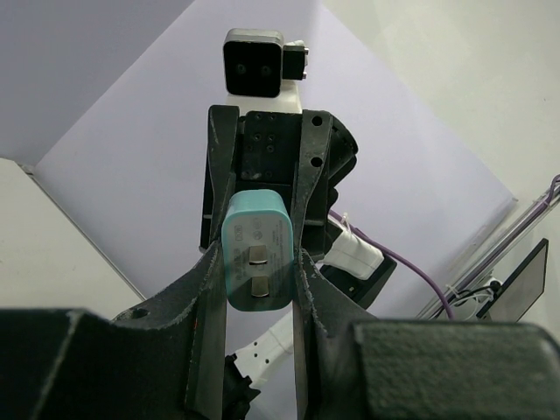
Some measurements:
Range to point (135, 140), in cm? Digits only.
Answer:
92.1
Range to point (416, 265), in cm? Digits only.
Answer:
87.1
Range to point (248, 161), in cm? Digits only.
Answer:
24.0
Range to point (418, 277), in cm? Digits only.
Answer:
88.1
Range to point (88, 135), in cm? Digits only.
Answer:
93.2
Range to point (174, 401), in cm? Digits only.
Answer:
6.6
